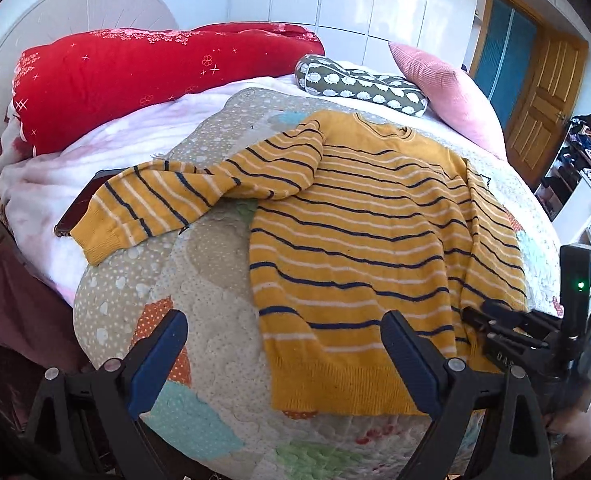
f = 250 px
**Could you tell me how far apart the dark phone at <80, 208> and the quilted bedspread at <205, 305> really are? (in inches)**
9.8

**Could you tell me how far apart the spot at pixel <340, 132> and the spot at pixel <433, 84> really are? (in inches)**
14.7

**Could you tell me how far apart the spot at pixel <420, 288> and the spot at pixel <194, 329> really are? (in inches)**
8.4

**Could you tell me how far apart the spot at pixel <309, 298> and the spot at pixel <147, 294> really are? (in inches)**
5.8

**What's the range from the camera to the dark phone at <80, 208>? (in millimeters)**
249

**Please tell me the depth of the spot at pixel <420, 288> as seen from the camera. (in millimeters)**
222

